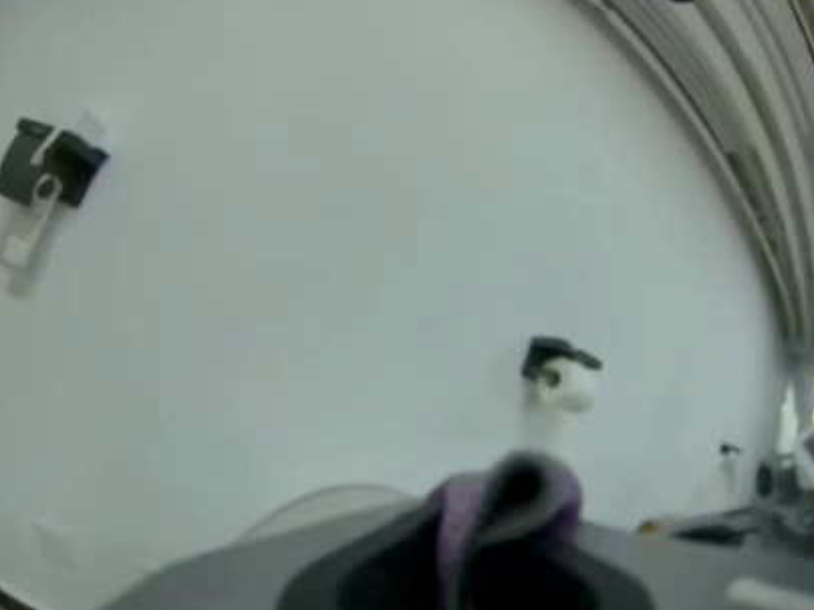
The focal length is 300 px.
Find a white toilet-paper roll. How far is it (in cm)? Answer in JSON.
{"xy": [567, 385], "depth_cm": 59.3}
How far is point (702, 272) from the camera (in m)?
1.118
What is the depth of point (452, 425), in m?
0.609
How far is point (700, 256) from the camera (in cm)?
110.9
